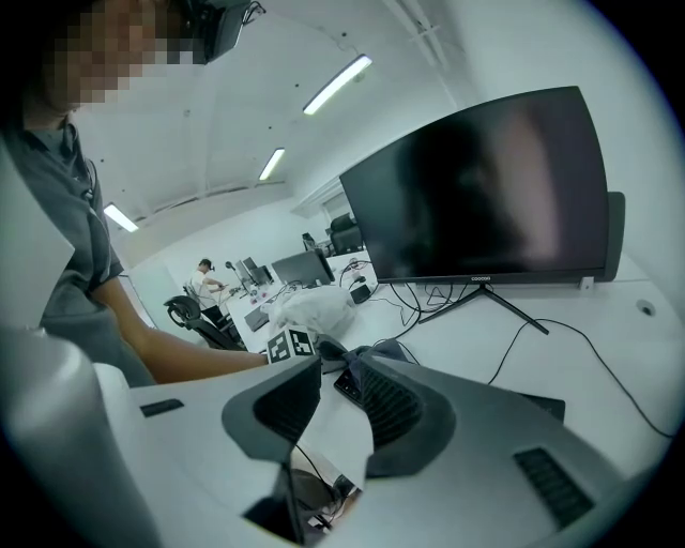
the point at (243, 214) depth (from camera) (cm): 402.3
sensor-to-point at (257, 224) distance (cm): 425.1
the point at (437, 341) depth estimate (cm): 35.5
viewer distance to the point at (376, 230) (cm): 44.8
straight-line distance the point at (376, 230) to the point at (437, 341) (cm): 33.9
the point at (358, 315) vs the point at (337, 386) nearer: point at (337, 386)
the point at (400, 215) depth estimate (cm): 37.9
